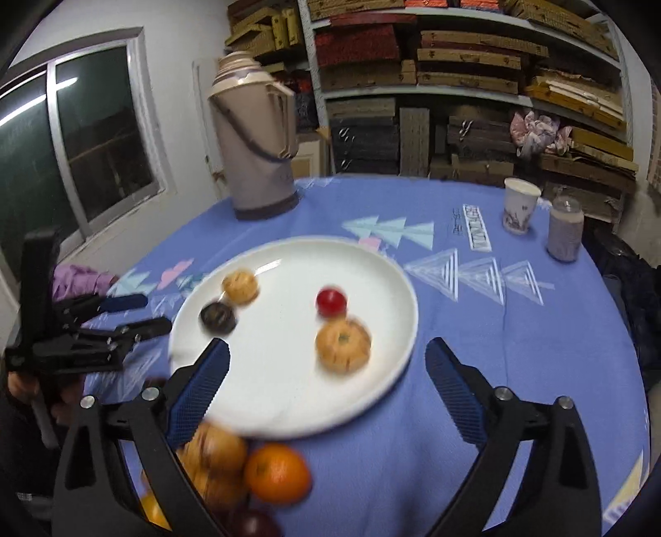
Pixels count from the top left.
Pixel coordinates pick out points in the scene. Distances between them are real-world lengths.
Question: Kindly provide the distance between the point at (x=448, y=462) and the point at (x=483, y=292).
Answer: 202 millimetres

Question: Tell me the distance between the camera and the point at (x=170, y=153).
Answer: 1147 millimetres

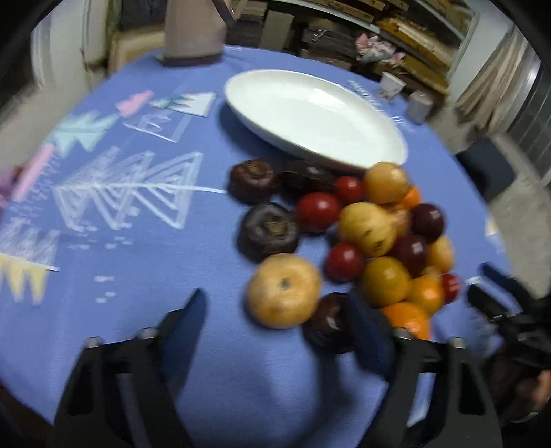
Question: Kindly provide the distance between the point at (x=304, y=75) and the point at (x=361, y=198).
Answer: 277 millimetres

Question: Tell me the distance between the camera and the point at (x=287, y=234).
Answer: 138 millimetres

